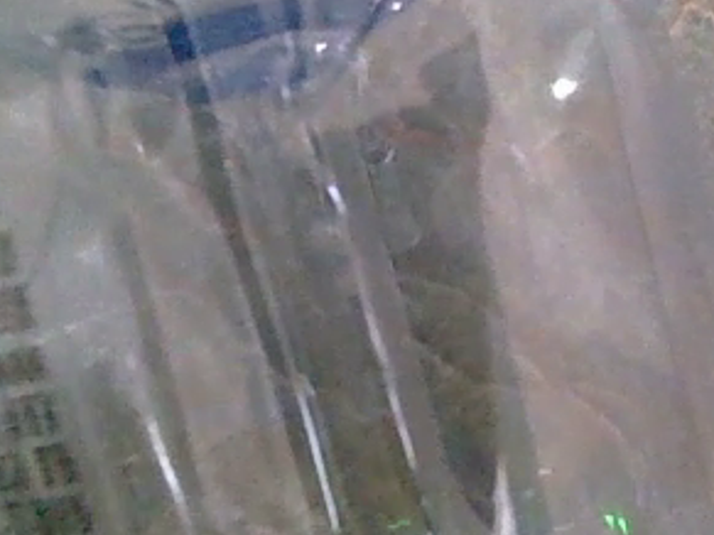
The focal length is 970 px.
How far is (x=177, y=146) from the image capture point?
94 millimetres

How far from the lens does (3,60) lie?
3.62 inches

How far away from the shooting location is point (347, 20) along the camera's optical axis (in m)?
0.094

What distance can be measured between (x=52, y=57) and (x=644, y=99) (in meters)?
0.057

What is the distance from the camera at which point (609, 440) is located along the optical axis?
0.102 meters

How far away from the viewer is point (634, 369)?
10.1 centimetres

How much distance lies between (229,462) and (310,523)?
10 mm

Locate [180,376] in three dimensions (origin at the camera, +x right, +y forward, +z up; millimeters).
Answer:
(-17, 98, -11)

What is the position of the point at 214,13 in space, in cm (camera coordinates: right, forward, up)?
(-1.3, 9.3, 2.4)

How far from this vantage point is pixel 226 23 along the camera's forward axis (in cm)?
9.3

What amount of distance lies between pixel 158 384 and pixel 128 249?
0.045ft

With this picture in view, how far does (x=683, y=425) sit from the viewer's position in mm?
101

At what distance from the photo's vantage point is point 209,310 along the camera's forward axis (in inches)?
3.83

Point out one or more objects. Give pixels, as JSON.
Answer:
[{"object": "clear crushed plastic bottle", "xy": [339, 391]}]
